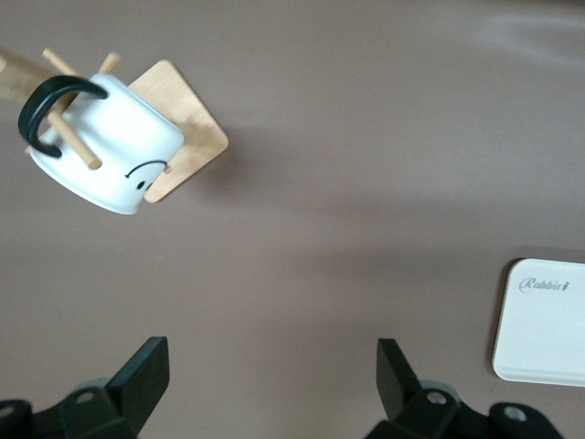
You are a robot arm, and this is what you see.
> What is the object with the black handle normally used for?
Holding drinks
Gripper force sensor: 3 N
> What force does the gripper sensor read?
The gripper force sensor reads 3 N.
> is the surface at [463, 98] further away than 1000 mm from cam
No.
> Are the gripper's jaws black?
Yes, they are black.
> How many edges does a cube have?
A cube has 12 edges.
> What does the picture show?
A white mug with a black handle and a face drawn on it hangs on a wooden stand, with a white object on the right and two black gripper jaws at the bottom.
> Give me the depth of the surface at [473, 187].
587 mm.
